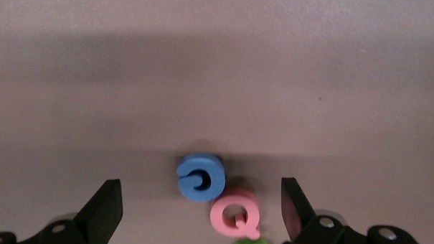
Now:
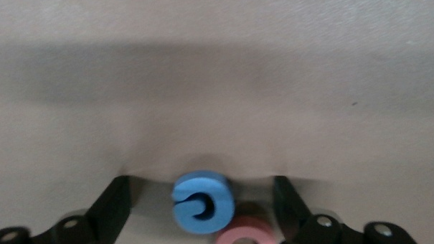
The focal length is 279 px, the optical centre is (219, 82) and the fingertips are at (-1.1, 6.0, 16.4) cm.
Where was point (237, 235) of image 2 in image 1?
[228, 202]
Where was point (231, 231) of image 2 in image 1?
[223, 198]
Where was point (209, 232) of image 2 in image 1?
[206, 199]
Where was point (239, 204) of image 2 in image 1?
[230, 177]
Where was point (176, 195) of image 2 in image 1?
[179, 171]
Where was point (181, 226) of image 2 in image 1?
[184, 195]
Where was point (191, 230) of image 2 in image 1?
[192, 199]
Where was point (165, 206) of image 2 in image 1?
[167, 172]
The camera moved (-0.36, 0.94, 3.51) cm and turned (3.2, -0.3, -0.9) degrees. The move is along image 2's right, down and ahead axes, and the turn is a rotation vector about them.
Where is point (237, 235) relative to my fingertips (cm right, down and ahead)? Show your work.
Match in image 1: (228, 202)
Lens distortion: small, but there's too little parallax to triangulate reliably
Depth: about 14.4 cm
Right of the camera = (x - centre x) * depth / focal length = (237 - 219) * 14.4 / 279 = 0.9 cm
Down from the camera = (y - centre y) * depth / focal length = (235 - 82) * 14.4 / 279 = 7.9 cm
Offset = (right, down, depth) - fingertips = (0.9, 7.9, 14.4) - (-1.1, 6.0, 16.4) = (2.0, 1.9, -2.0) cm
If I closed now, would that point be between the fingertips? maybe
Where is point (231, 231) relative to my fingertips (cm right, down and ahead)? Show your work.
Match in image 1: (223, 198)
Lens distortion: small
Corrected for the turn = (223, 198) rotated by (-3.2, 0.3, 0.9) degrees = (223, 217)
Parallax in y = 217 - 231 = -14 px
Pixels from centre = 217 - 82 = 135 px
Depth = (focal length * move down - pixels from centre * move ahead) / parallax = (279 * 0.94 - 135 * 3.51) / (-14) = (262.26 - 473.85) / (-14) = -211.59 / (-14) = 15.1 cm
Right of the camera = (x - centre x) * depth / focal length = (231 - 219) * 15.1 / 279 = 0.6 cm
Down from the camera = (y - centre y) * depth / focal length = (231 - 82) * 15.1 / 279 = 8.1 cm
Offset = (right, down, depth) - fingertips = (0.6, 8.1, 15.1) - (-1.1, 6.0, 16.4) = (1.7, 2.1, -1.3) cm
If I closed now, would that point be between the fingertips? no
